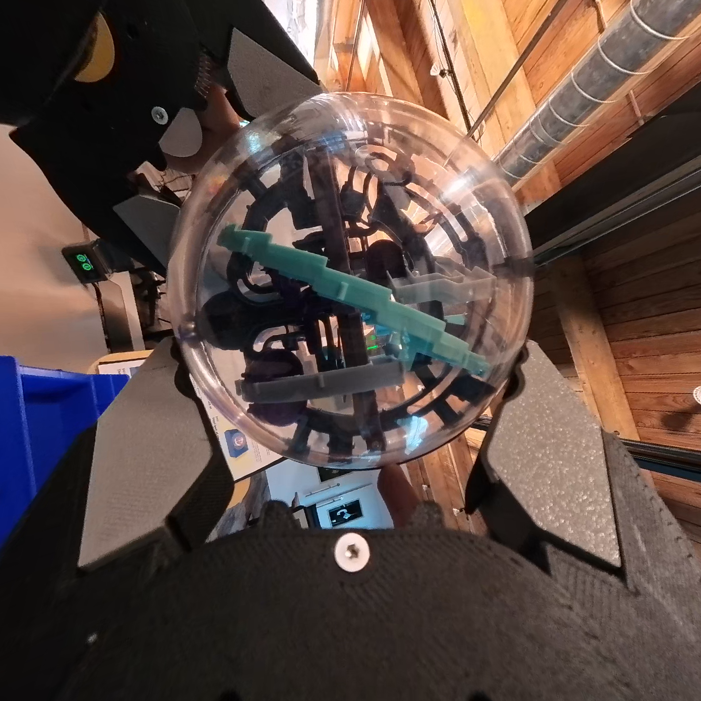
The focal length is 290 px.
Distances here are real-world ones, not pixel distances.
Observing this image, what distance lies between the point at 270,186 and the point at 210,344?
0.058 m

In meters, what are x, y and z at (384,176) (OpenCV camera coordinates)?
(0.011, -0.059, 0.100)

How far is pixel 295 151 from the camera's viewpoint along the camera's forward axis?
0.098 meters

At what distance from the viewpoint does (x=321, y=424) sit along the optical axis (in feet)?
0.349

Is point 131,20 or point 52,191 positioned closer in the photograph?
point 131,20

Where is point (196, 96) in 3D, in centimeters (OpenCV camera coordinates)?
(-6.3, -10.4, 12.1)

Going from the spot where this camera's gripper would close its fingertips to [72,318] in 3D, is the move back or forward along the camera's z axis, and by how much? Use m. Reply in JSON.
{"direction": "forward", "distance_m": 0.408}

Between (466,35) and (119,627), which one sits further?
(466,35)

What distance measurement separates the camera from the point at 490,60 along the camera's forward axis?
2269 mm

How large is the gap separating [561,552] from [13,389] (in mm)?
461

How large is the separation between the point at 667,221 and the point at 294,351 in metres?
2.605

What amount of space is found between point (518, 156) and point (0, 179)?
2.102 m

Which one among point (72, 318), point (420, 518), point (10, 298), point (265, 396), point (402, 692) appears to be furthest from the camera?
point (72, 318)

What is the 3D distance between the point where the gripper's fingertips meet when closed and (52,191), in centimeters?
80.8

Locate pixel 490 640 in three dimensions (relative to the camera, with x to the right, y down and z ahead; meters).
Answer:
(0.019, 0.040, 0.041)

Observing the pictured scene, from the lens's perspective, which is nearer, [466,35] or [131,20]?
[131,20]

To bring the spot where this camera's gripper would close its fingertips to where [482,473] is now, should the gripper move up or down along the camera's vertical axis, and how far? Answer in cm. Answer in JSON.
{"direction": "down", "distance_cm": 4.3}

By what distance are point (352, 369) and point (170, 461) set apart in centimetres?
5.4

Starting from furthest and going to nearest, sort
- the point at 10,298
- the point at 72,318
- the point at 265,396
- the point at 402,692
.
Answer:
the point at 72,318 → the point at 10,298 → the point at 265,396 → the point at 402,692

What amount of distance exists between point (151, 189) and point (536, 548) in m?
0.195

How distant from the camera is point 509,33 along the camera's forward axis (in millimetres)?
2340

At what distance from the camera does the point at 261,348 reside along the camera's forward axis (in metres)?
0.102

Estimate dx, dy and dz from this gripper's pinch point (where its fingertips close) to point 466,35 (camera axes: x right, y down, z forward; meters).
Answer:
(0.917, -2.472, 2.172)

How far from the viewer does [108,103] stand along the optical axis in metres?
0.110

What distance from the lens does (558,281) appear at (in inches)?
86.12

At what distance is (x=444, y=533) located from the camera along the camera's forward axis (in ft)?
0.174

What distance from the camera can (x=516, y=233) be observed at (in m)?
0.104
